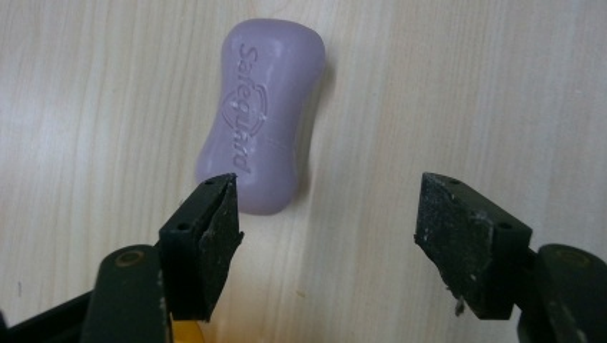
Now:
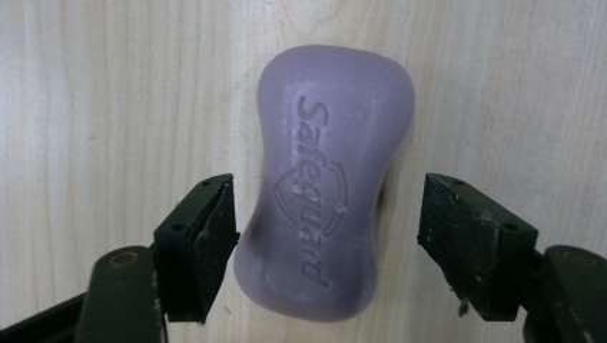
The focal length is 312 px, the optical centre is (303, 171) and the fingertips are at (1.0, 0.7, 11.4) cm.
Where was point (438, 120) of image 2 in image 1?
[353, 78]
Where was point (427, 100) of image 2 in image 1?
[345, 65]
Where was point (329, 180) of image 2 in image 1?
[256, 97]
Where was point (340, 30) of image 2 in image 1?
[286, 16]
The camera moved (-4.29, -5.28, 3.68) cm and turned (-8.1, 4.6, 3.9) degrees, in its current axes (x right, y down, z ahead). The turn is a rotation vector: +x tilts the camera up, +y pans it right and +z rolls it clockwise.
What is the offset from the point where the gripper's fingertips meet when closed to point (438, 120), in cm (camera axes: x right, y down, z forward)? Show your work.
In image 1: (353, 78)
Lens distortion: small
Corrected for the turn = (353, 78) rotated by (8.1, -4.6, -3.9) degrees = (321, 26)
Disparity in x = 321 - 438 = -117 px
Pixels from centre = 321 - 303 = 18 px
Depth = (focal length · move right - pixels from centre · move ahead) / disparity = (312 · (-4.29) - 18 · 3.68) / (-117) = (-1338.48 - 66.24) / (-117) = -1404.72 / (-117) = 12.0 cm
Right of the camera = (x - centre x) · depth / focal length = (438 - 303) · 12.0 / 312 = 5.2 cm
Down from the camera = (y - centre y) · depth / focal length = (120 - 171) · 12.0 / 312 = -2.0 cm
From the fingertips = (right, down, depth) - fingertips = (5.2, -2.0, 12.0) - (1.0, 0.7, 11.4) = (4.2, -2.7, 0.6) cm
Between the fingers? no
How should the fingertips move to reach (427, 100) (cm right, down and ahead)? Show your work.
In image 1: (345, 65)
Lens distortion: small
Corrected for the turn = (345, 65) rotated by (8.1, -4.6, -3.9) degrees = (312, 12)
Disparity in x = 312 - 427 = -115 px
Pixels from centre = 312 - 303 = 9 px
Depth = (focal length · move right - pixels from centre · move ahead) / disparity = (312 · (-4.29) - 9 · 3.68) / (-115) = (-1338.48 - 33.12) / (-115) = -1371.6 / (-115) = 11.9 cm
Right of the camera = (x - centre x) · depth / focal length = (427 - 303) · 11.9 / 312 = 4.7 cm
Down from the camera = (y - centre y) · depth / focal length = (100 - 171) · 11.9 / 312 = -2.7 cm
From the fingertips = (right, down, depth) - fingertips = (4.7, -2.7, 11.9) - (1.0, 0.7, 11.4) = (3.7, -3.4, 0.5) cm
Between the fingers? no
